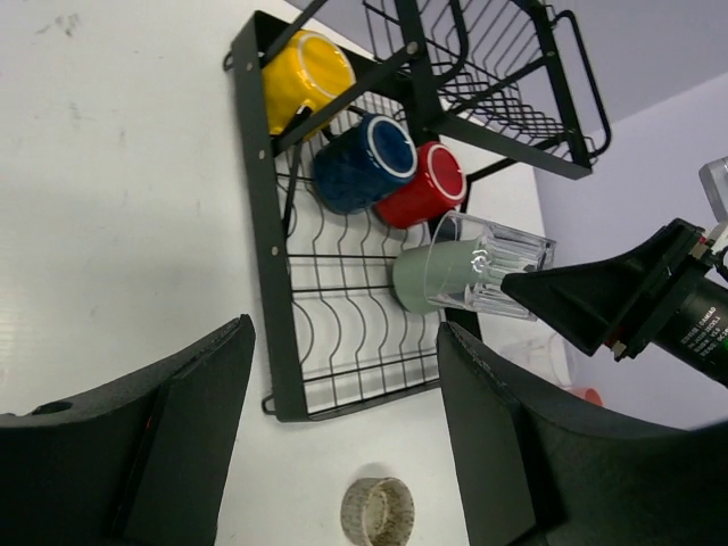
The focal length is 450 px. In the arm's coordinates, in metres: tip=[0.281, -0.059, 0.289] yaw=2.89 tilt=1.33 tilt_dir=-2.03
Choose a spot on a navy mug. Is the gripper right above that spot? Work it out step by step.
Navy mug: pixel (367, 162)
Where the gripper would land: (119, 394)
Error right in the image ≈ 0.161 m
Error up in the image ≈ 0.237 m
Image right, in the arm's axes = (cos(yaw), sin(yaw)) = (cos(2.89), sin(2.89)) = (-0.969, 0.249)
Image up, in the arm's axes = (-sin(yaw), cos(yaw)) = (-0.249, -0.969)
Move = error right × image right + error up × image up = 0.161 × (-0.969, 0.249) + 0.237 × (-0.249, -0.969) = (-0.215, -0.190) m
Target = tip + move = (0.281, -0.059) + (-0.215, -0.190) = (0.066, -0.249) m
Length of the move = √((-0.215)² + (-0.190)²) = 0.287 m
Lined up (within 0.02 m)? 0.287 ≥ 0.02, so no
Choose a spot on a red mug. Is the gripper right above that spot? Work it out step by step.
Red mug: pixel (436, 190)
Where the gripper would land: (119, 394)
Error right in the image ≈ 0.259 m
Error up in the image ≈ 0.241 m
Image right, in the arm's axes = (cos(yaw), sin(yaw)) = (cos(2.89), sin(2.89)) = (-0.969, 0.249)
Image up, in the arm's axes = (-sin(yaw), cos(yaw)) = (-0.249, -0.969)
Move = error right × image right + error up × image up = 0.259 × (-0.969, 0.249) + 0.241 × (-0.249, -0.969) = (-0.311, -0.169) m
Target = tip + move = (0.281, -0.059) + (-0.311, -0.169) = (-0.030, -0.228) m
Length of the move = √((-0.311)² + (-0.169)²) = 0.354 m
Lined up (within 0.02 m)? 0.354 ≥ 0.02, so no
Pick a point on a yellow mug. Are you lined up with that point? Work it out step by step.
Yellow mug: pixel (312, 71)
Where the gripper would land: (119, 394)
Error right in the image ≈ 0.079 m
Error up in the image ≈ 0.294 m
Image right, in the arm's axes = (cos(yaw), sin(yaw)) = (cos(2.89), sin(2.89)) = (-0.969, 0.249)
Image up, in the arm's axes = (-sin(yaw), cos(yaw)) = (-0.249, -0.969)
Move = error right × image right + error up × image up = 0.079 × (-0.969, 0.249) + 0.294 × (-0.249, -0.969) = (-0.150, -0.265) m
Target = tip + move = (0.281, -0.059) + (-0.150, -0.265) = (0.131, -0.324) m
Length of the move = √((-0.150)² + (-0.265)²) = 0.305 m
Lined up (within 0.02 m)? 0.305 ≥ 0.02, so no
